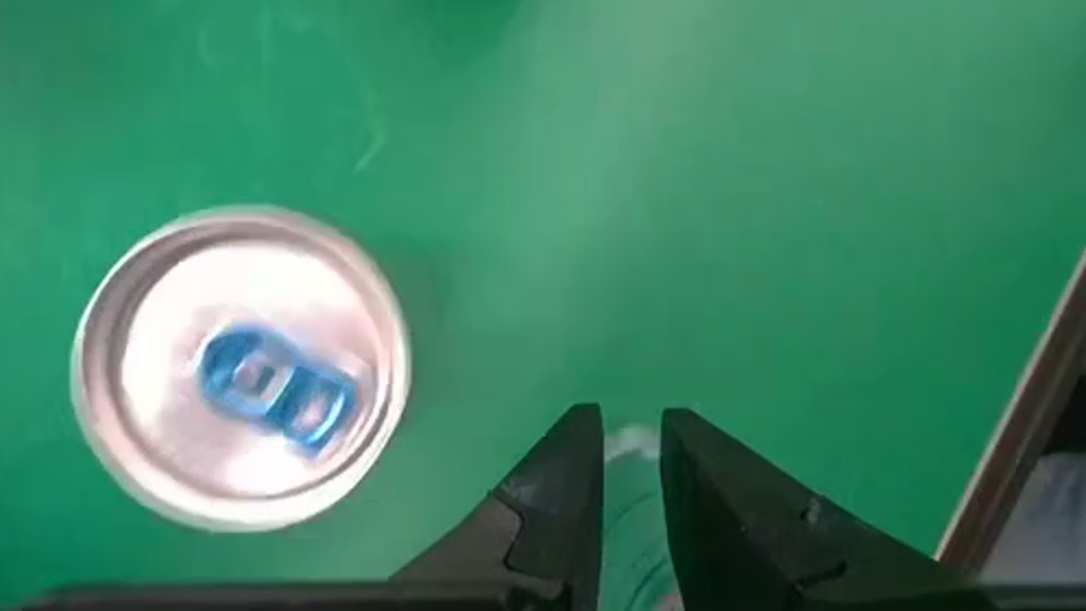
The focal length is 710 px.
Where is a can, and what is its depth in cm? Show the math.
Location: (245, 374)
Edges: (73, 368), (408, 368)
Size in pixels = 408 − 73 = 335 px
Real size ≈ 5.1 cm
Distance from the camera = focal length × real size / size in pixels = 710 × 5.1 / 335 = 10.8 cm
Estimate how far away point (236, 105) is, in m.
0.235
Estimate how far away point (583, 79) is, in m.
0.252
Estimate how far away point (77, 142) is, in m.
0.228
